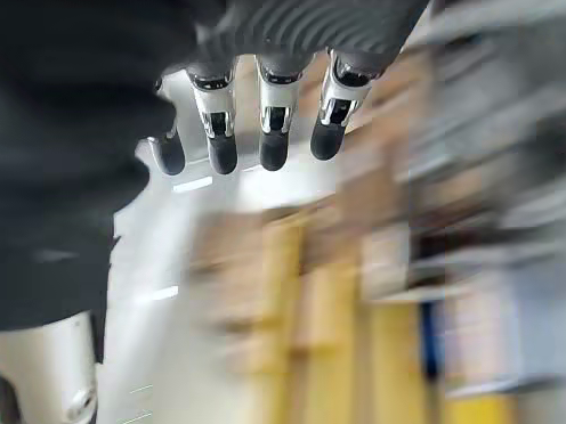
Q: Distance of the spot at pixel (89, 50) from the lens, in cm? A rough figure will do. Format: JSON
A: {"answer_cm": 4}
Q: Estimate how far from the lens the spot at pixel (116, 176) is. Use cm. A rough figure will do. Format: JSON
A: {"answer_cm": 6}
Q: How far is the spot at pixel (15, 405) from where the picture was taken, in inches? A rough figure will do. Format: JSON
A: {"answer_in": 3}
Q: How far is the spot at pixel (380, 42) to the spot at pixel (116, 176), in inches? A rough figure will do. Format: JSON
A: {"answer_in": 2}
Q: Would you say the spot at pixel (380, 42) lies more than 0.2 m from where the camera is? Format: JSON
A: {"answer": false}
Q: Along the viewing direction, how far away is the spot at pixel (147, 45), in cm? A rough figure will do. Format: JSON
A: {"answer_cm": 5}
